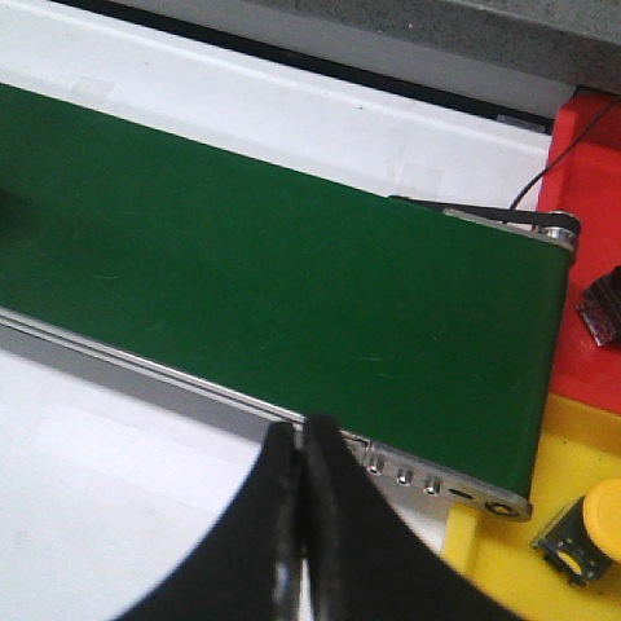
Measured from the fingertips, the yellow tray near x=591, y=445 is 31.3 centimeters away.
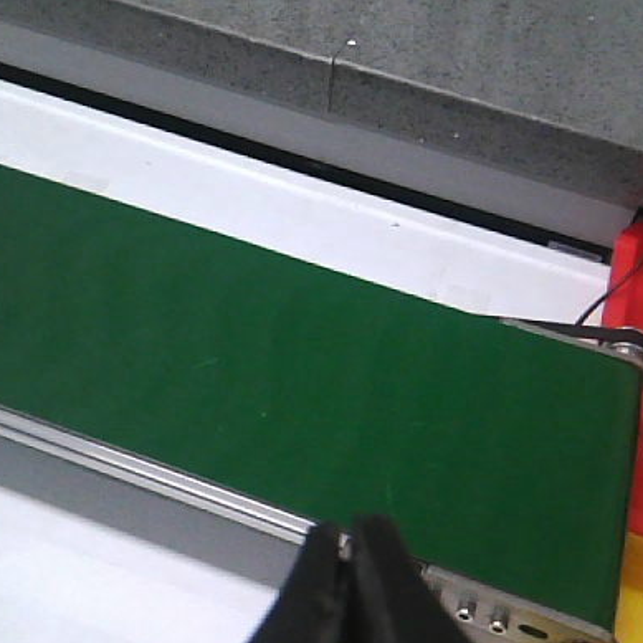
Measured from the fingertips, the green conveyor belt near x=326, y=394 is 26.6 centimeters away.
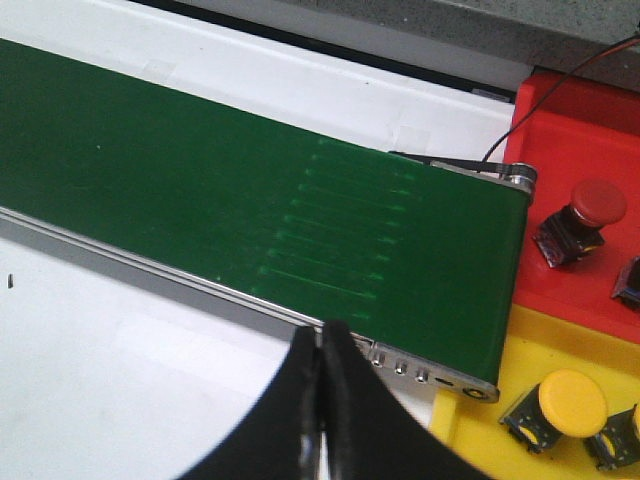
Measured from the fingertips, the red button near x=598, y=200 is 31.4 centimeters away.
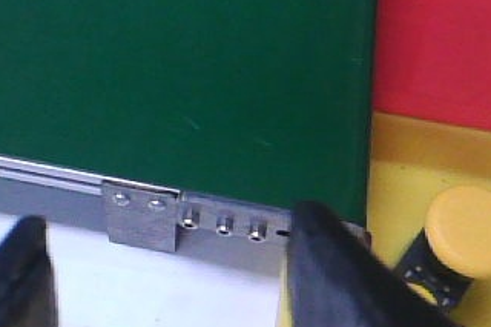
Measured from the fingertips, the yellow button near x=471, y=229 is 22.2 centimeters away.
